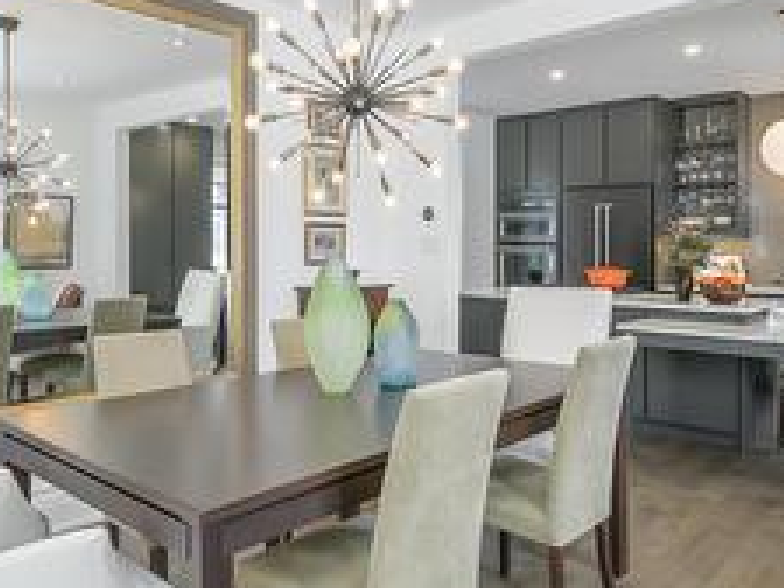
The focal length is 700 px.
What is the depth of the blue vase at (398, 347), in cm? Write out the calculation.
Opposite edges: (395, 295), (395, 391)
Physical size ≈ 33.1 cm
Apparent size = 391 − 295 = 96 px
Depth = focal length × physical size / apparent size = 700 × 33.1 / 96 = 241.4 cm
